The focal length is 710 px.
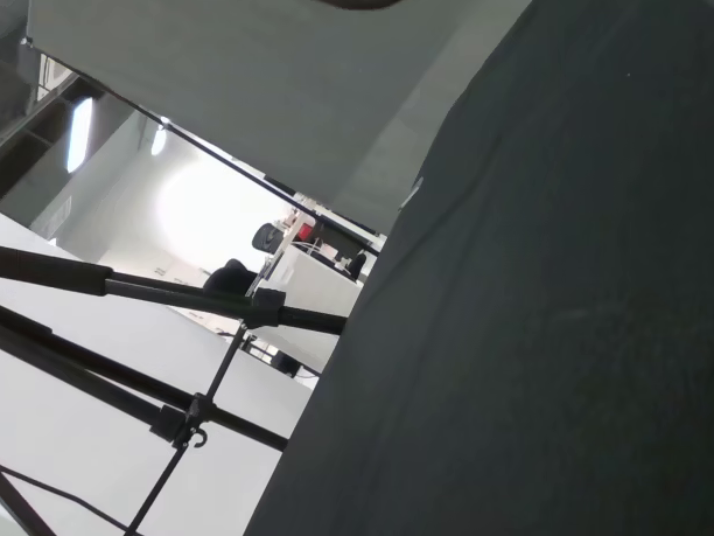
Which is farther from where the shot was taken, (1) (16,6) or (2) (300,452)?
(1) (16,6)

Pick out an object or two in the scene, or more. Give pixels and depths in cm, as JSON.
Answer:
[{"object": "black cloth", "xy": [562, 338], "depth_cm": 23.8}]

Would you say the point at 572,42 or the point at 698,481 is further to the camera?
the point at 572,42

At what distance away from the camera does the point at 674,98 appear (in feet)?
0.872

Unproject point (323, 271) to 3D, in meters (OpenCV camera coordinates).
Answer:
(-0.110, 0.012, 2.358)

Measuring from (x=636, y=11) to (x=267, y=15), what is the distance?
1.372m

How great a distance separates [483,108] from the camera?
25.19 inches

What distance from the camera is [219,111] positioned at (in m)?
1.854

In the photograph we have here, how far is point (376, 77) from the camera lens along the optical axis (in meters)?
1.698

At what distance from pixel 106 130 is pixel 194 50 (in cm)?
424.7

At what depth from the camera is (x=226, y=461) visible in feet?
6.473

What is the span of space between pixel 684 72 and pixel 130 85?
69.76 inches

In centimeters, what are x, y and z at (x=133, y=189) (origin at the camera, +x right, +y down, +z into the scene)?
(-176.4, -61.9, 565.3)

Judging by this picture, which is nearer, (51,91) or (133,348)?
(133,348)

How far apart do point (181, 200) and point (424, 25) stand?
4366 mm

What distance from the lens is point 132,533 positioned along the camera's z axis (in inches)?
27.87

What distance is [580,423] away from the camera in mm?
200

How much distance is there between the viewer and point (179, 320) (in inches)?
87.94
